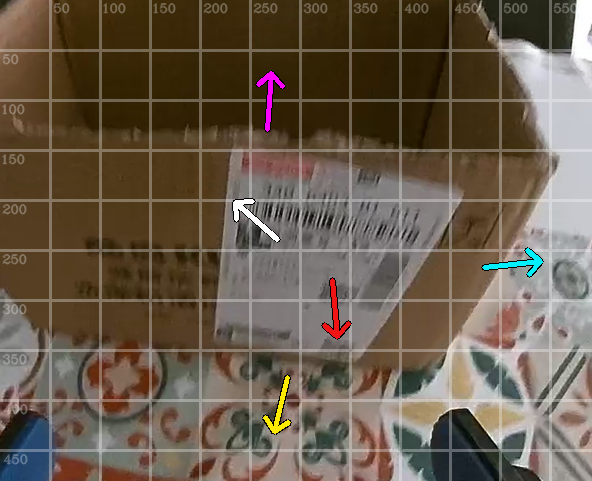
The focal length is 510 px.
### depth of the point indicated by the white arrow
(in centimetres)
17.0

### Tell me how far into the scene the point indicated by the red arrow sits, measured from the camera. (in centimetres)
23.8

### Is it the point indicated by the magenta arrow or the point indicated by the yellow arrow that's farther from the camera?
point indicated by the magenta arrow

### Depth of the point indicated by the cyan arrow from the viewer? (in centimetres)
32.6

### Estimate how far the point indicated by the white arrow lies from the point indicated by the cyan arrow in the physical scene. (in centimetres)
24.7

